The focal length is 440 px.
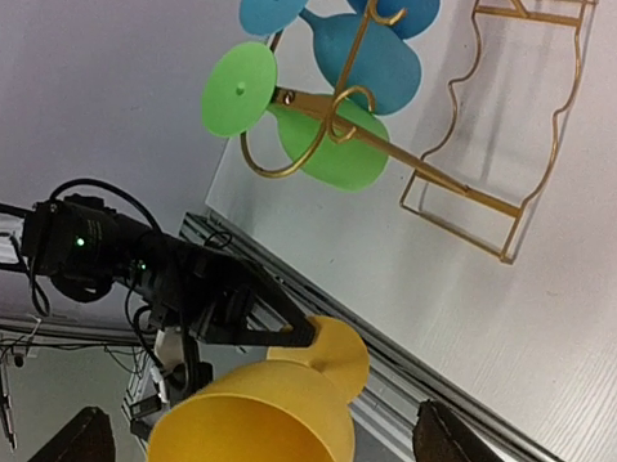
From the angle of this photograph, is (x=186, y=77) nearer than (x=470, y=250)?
No

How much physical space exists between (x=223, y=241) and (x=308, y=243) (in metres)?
0.231

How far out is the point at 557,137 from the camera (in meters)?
0.456

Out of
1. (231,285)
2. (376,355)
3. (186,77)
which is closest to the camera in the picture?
(231,285)

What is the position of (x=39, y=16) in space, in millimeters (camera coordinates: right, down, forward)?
(-462, -373, 604)

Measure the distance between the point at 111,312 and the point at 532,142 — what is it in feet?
2.887

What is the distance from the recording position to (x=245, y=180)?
87.1 centimetres

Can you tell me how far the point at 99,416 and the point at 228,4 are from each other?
898 mm

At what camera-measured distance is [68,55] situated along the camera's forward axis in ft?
2.186

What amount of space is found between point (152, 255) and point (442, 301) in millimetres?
364

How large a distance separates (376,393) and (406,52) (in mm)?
420

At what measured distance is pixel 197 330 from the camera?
12.01 inches

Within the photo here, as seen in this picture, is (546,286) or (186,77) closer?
(546,286)

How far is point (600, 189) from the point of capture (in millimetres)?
413

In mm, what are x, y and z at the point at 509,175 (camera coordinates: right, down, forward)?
(243, -64, 495)

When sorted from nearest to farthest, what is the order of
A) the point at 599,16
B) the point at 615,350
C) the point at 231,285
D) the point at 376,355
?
the point at 231,285
the point at 615,350
the point at 599,16
the point at 376,355

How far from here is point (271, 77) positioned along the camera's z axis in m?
0.290

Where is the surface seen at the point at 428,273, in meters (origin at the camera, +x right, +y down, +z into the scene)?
(0.155, 0.055, 0.557)

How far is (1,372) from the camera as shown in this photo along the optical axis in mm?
753

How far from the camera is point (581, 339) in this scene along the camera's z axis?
0.404 meters

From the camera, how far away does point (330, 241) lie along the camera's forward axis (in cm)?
68.6

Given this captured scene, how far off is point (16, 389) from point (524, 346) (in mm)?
1104

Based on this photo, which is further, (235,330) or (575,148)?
(575,148)
